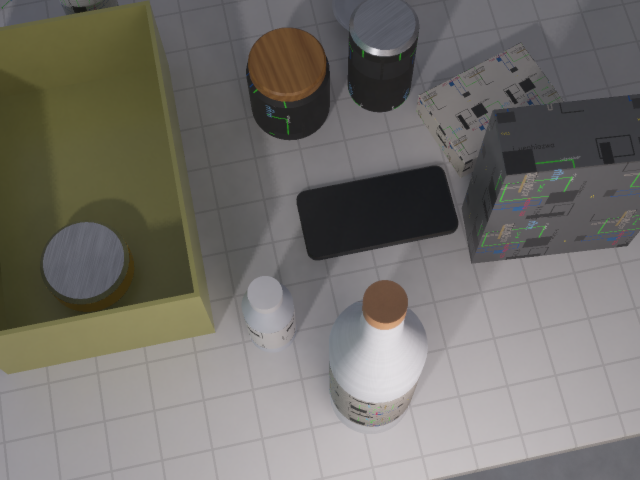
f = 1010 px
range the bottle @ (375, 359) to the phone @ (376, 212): 11.6 inches
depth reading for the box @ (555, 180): 32.1 inches
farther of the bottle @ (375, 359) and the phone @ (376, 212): the phone
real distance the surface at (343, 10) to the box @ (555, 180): 14.8 inches
